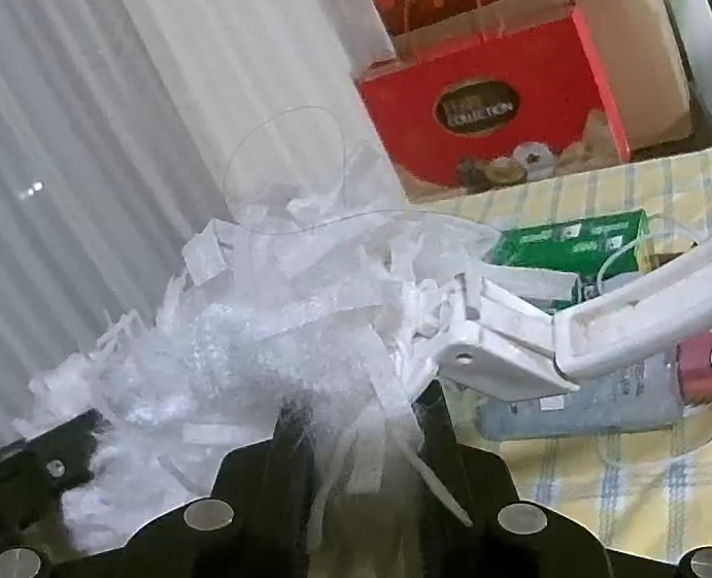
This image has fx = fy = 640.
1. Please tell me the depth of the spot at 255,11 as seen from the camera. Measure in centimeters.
64.5
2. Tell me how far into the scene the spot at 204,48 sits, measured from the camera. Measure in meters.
0.587
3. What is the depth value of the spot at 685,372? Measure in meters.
0.231
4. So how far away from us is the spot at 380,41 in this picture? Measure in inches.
33.6
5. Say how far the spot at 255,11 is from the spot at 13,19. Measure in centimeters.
26.7
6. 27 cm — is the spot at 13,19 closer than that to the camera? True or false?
False.
